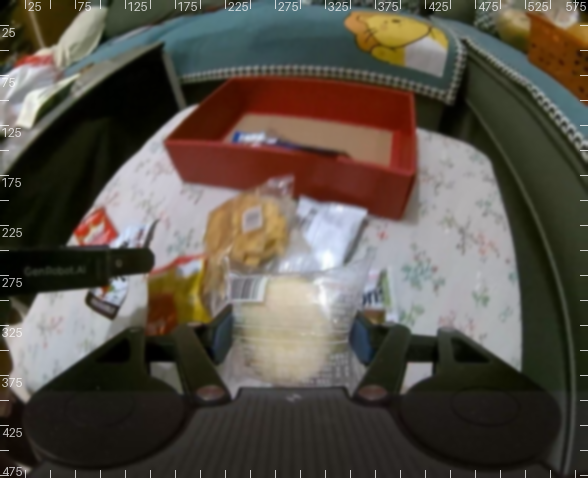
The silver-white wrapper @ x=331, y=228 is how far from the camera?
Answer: ~25.5cm
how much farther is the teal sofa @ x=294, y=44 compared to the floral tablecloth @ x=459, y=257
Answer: ~22.4cm
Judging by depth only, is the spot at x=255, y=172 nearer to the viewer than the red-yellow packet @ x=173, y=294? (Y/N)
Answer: N
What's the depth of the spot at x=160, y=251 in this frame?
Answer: ~28.4cm
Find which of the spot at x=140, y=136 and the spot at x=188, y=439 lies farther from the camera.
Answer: the spot at x=140, y=136
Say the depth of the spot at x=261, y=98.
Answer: ~39.2cm
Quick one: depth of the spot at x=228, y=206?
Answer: ~25.7cm
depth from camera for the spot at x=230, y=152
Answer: ~26.8cm
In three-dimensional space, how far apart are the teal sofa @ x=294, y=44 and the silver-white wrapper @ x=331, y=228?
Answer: ~46.9cm
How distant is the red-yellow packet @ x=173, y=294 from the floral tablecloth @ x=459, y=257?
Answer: ~28.2cm
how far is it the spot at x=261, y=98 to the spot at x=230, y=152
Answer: ~18.7cm
